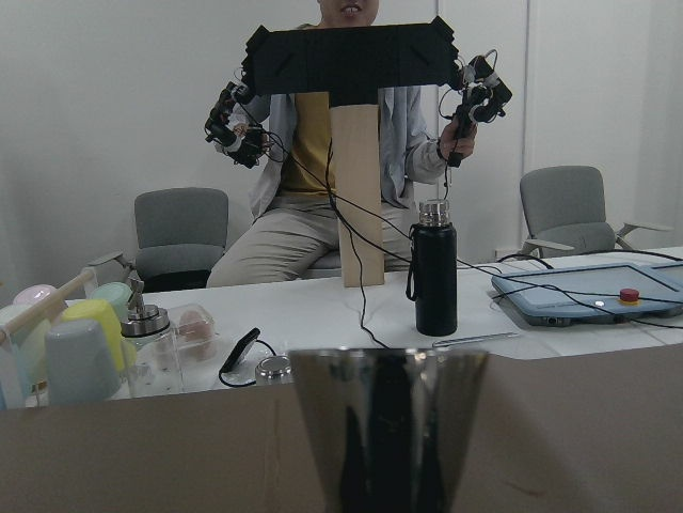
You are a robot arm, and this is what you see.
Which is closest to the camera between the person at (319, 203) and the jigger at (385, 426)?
The jigger is nearer.
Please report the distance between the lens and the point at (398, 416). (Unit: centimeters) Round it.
Roughly 19 centimetres from the viewpoint.
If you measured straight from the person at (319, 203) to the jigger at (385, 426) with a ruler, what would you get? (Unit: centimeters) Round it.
Around 130 centimetres, point to point.
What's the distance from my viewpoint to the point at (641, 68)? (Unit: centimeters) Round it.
239 centimetres or so.
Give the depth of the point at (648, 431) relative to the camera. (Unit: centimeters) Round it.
40 centimetres from the camera.
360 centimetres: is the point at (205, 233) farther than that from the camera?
no
